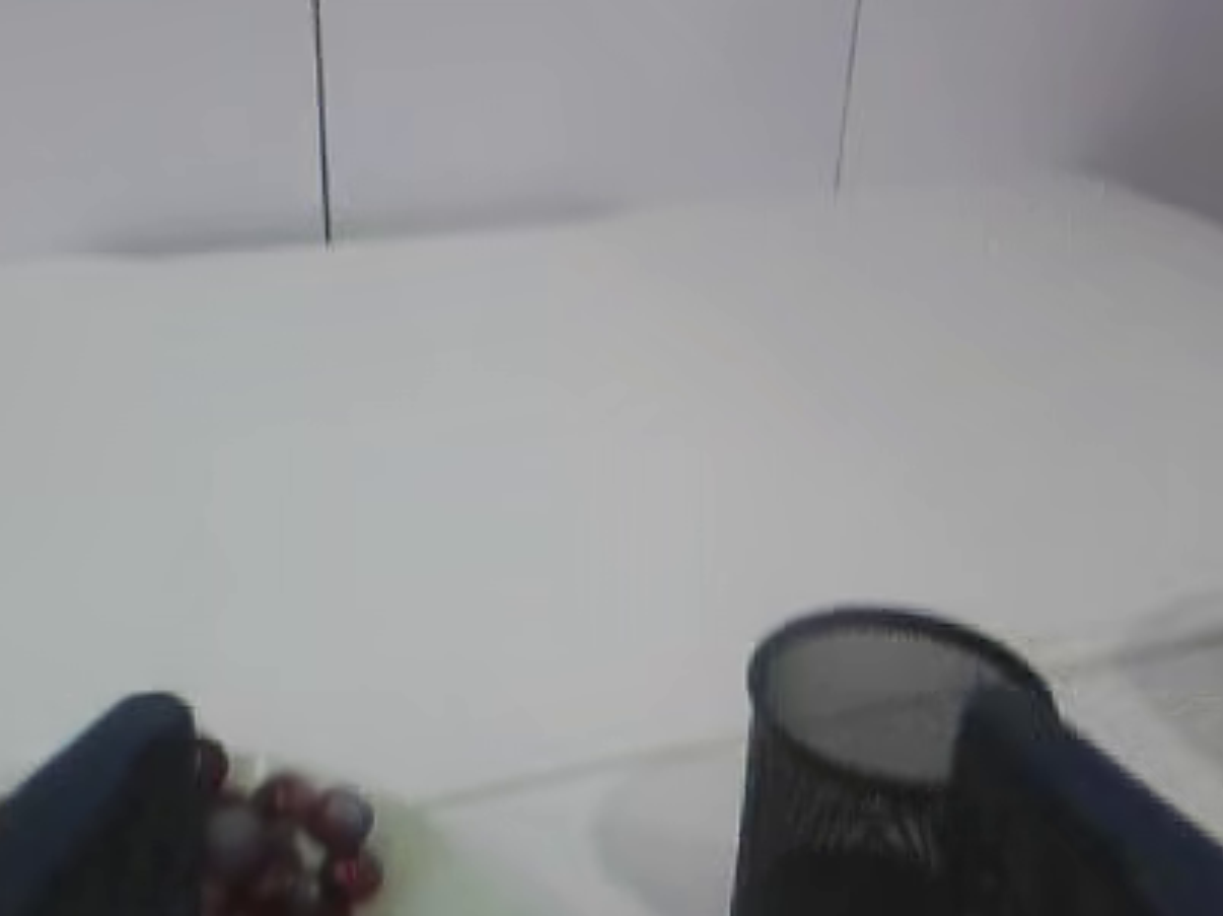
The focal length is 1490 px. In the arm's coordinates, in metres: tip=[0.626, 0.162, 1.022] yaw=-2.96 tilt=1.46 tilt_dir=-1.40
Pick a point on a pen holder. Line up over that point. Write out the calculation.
Pen holder: pixel (862, 829)
Spot straight below the gripper: below the image
Offset right in the image ≈ 0.092 m
Offset up in the image ≈ 0.207 m
Image right, in the arm's axes = (cos(yaw), sin(yaw)) = (cos(-2.96), sin(-2.96)) = (-0.984, -0.181)
Image up, in the arm's axes = (-sin(yaw), cos(yaw)) = (0.181, -0.984)
Move = offset right × image right + offset up × image up = 0.092 × (-0.984, -0.181) + 0.207 × (0.181, -0.984) = (-0.053, -0.220) m
Goal = tip + move = (0.626, 0.162) + (-0.053, -0.220) = (0.573, -0.058) m
Distance to move = √((-0.053)² + (-0.220)²) = 0.226 m
Lined up already (within 0.02 m)? 0.226 ≥ 0.02, so no
